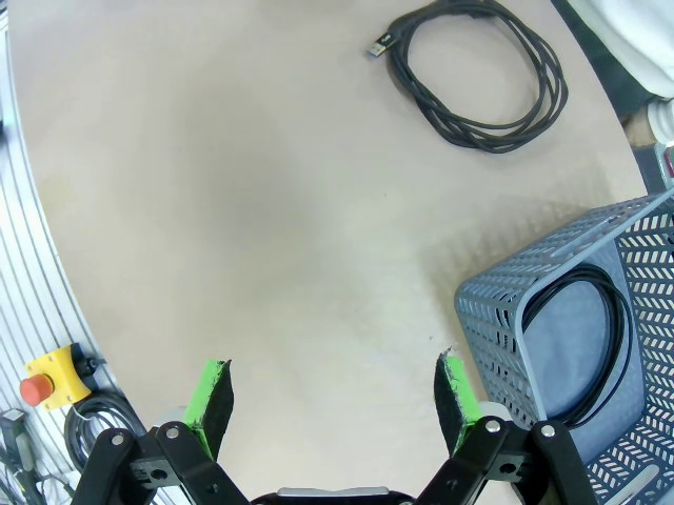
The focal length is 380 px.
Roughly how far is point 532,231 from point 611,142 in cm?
16.0

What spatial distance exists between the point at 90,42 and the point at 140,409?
373mm

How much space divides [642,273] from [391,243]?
274 mm

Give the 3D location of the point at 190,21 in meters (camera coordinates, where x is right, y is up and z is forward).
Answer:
(-0.141, 0.229, 0.296)

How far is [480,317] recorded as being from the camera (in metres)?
0.264

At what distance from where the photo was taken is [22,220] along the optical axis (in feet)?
1.388

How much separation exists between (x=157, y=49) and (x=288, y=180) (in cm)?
18.7

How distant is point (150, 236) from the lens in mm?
302

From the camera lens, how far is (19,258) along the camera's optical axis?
1.391 feet

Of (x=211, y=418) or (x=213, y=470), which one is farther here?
(x=211, y=418)

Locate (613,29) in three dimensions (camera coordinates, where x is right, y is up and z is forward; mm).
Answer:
(325, 272, 303)

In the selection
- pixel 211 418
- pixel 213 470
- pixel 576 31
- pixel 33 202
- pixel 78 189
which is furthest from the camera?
pixel 33 202

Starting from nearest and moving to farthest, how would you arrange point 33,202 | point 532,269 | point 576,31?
1. point 532,269
2. point 576,31
3. point 33,202

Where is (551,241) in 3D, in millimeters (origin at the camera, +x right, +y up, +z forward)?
(182, 16, 290)

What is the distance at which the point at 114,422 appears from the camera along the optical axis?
426 millimetres

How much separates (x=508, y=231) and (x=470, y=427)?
271 millimetres

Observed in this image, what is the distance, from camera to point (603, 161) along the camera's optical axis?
333 mm

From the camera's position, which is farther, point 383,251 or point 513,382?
point 383,251

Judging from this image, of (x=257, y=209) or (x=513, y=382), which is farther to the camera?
(x=257, y=209)

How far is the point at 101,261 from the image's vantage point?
0.980 ft

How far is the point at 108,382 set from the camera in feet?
1.443

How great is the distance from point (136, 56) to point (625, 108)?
0.540m

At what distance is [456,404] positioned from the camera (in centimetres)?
10.1
